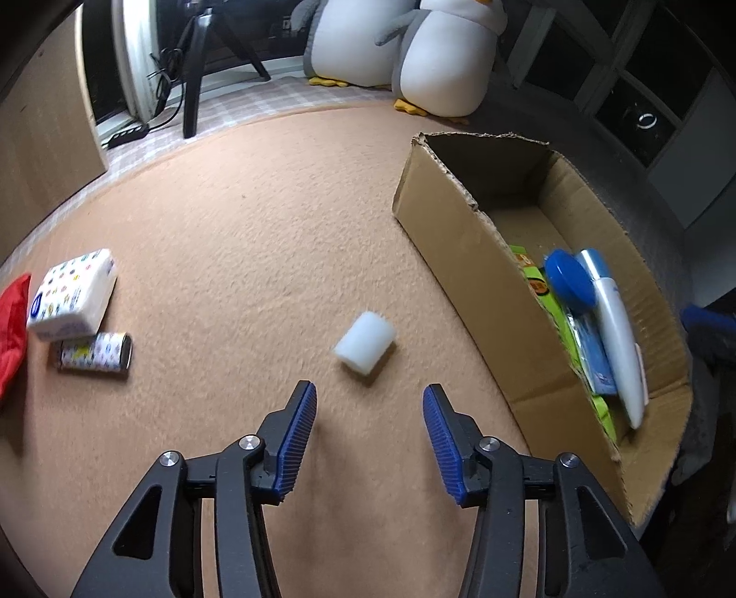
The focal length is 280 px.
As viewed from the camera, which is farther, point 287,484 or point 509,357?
point 509,357

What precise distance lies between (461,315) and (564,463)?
0.119 metres

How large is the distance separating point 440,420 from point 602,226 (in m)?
0.250

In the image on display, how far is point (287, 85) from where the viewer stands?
1.066 ft

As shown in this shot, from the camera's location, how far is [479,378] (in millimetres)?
163

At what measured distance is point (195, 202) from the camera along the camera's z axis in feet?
0.620

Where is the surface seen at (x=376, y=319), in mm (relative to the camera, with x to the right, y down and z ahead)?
(5, 6, 156)

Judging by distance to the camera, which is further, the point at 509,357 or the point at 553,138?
the point at 553,138

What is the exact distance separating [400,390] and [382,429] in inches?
0.96

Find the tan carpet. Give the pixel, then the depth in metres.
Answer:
(239, 239), 0.179 metres

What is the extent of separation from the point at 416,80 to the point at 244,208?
0.269 meters

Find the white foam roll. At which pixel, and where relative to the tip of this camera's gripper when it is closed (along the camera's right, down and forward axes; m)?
(365, 343), offset (-0.001, -0.016, 0.020)

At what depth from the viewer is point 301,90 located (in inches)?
12.40

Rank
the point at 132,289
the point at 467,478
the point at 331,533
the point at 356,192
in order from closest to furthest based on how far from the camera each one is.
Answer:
the point at 467,478 → the point at 331,533 → the point at 132,289 → the point at 356,192

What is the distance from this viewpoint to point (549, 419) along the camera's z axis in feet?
0.399

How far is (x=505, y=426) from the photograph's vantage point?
152 mm

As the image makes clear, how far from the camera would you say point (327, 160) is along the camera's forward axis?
227 millimetres

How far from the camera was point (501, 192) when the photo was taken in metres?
0.241

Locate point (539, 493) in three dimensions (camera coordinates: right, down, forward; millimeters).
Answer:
(53, 57, 62)
